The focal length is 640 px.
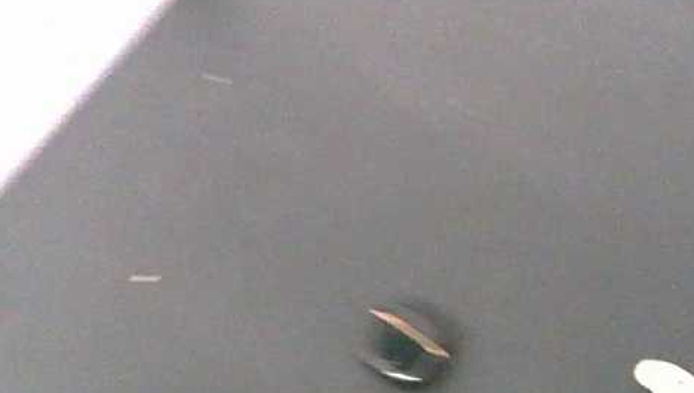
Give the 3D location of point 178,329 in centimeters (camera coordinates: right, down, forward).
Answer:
(-11.8, 9.4, 45.4)

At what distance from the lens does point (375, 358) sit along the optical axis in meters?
0.363

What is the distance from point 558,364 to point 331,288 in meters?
0.152

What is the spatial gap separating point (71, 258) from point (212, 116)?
0.174 m

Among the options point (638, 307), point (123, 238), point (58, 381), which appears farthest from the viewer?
point (123, 238)

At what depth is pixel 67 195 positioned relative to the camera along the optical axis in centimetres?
60.5

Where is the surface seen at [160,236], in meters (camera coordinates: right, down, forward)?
(-0.150, 0.032, 0.521)

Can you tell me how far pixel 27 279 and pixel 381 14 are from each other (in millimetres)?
390

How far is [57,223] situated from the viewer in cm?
58.2

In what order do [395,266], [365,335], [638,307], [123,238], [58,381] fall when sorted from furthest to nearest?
[123,238] → [58,381] → [395,266] → [365,335] → [638,307]

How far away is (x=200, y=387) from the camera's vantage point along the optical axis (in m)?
0.418

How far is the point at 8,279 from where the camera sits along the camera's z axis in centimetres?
56.2

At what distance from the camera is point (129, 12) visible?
84.8 cm

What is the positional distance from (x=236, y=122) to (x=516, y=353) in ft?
1.081

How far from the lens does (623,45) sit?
45.7 centimetres

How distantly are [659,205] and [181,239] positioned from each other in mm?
343

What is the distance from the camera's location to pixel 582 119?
0.432 metres

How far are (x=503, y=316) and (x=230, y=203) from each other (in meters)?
0.240

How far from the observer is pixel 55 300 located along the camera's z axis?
0.522 m

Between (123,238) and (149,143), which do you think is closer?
(123,238)

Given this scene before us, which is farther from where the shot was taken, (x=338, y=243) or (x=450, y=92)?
(x=450, y=92)

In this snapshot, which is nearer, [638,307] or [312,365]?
[638,307]

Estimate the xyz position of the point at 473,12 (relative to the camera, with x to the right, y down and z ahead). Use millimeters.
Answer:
(108, -155, 542)
